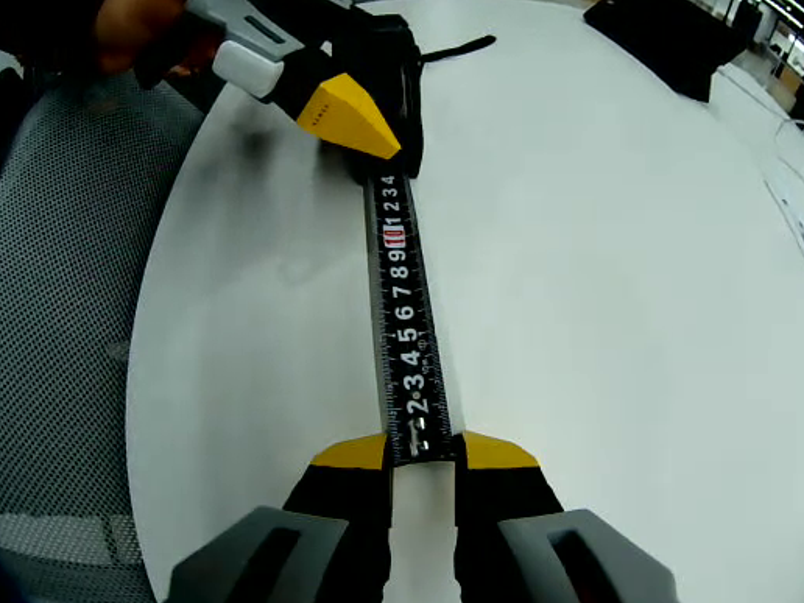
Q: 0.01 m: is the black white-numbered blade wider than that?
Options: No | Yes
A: Yes
